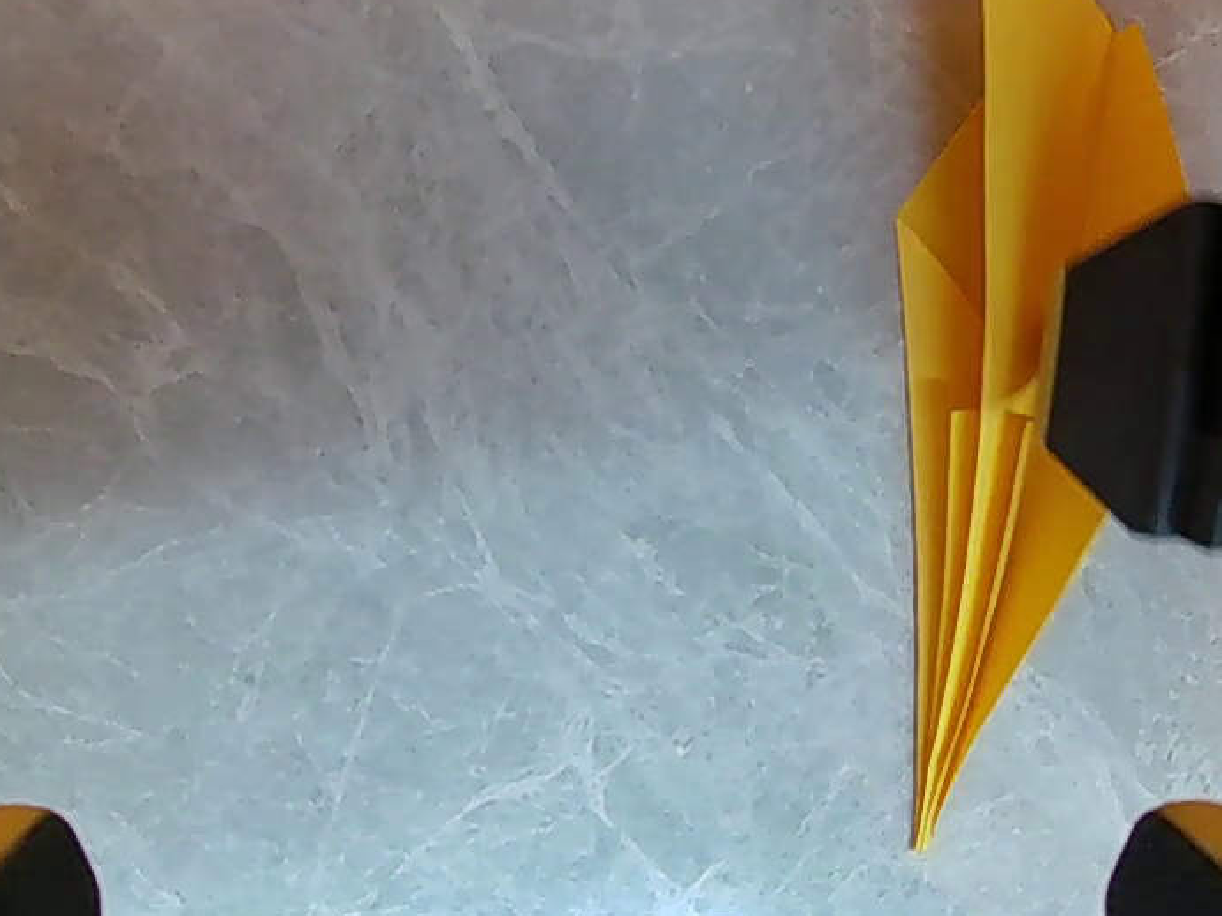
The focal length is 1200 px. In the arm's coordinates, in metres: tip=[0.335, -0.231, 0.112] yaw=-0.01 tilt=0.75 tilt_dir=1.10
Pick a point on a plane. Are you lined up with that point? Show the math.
Plane: at (984, 398)
Spot straight below the gripper: (264, 676)
Error right in the picture ≈ 0.152 m
Error up in the picture ≈ 0.051 m
Picture right, in the arm's axes = (cos(yaw), sin(yaw)) = (cos(-0.01), sin(-0.01)) = (1.000, -0.010)
Picture up, in the arm's axes = (-sin(yaw), cos(yaw)) = (0.010, 1.000)
Move = error right × picture right + error up × picture up = 0.152 × (1.000, -0.010) + 0.051 × (0.010, 1.000) = (0.153, 0.049) m
Target = tip + move = (0.335, -0.231) + (0.153, 0.049) = (0.488, -0.182) m
Length of the move = √(0.153² + 0.049²) = 0.161 m
Lined up (within 0.02 m)? 0.161 ≥ 0.02, so no
